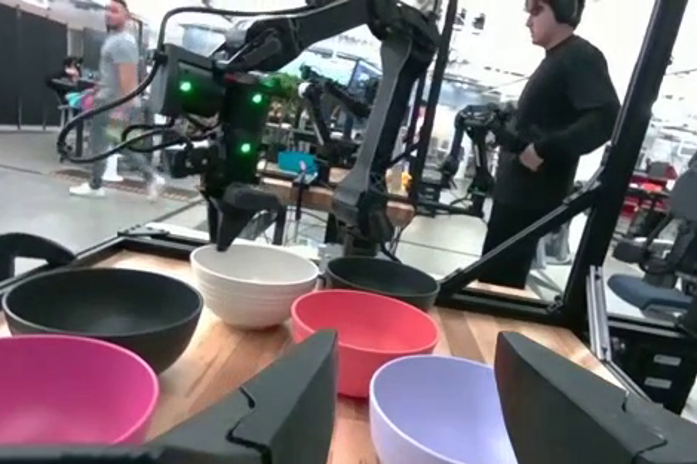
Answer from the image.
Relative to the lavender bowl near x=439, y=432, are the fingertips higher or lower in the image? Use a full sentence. In the image, the fingertips appear higher than the lavender bowl near x=439, y=432.
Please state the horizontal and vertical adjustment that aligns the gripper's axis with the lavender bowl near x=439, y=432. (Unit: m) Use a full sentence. To center the lavender bowl near x=439, y=432 on the tool axis, the gripper moves 0.037 metres to the right and 0.205 metres down.
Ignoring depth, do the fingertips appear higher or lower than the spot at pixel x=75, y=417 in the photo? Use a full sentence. The fingertips are higher in the photo.
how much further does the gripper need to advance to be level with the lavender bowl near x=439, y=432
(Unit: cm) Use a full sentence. Ignoring sideways offset, the lavender bowl near x=439, y=432 is ahead of the fingertips along the gripper's pointing direction by 23.1 centimetres.
